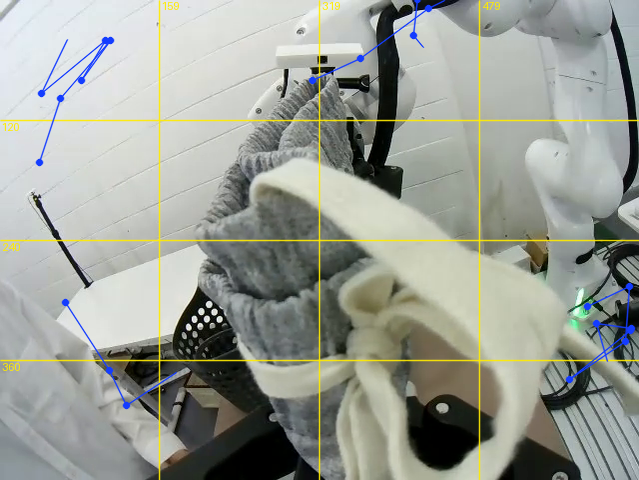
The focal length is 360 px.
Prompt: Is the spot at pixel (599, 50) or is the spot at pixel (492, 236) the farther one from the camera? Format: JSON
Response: {"result": "spot at pixel (492, 236)"}

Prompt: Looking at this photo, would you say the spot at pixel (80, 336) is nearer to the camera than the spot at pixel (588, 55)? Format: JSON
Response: {"result": false}

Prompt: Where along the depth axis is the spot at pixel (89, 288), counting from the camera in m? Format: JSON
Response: {"result_m": 1.47}

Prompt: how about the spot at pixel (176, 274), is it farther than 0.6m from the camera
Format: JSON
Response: {"result": true}

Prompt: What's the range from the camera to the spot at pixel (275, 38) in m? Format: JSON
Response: {"result_m": 1.36}

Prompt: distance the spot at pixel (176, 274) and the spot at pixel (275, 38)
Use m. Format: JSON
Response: {"result_m": 1.05}

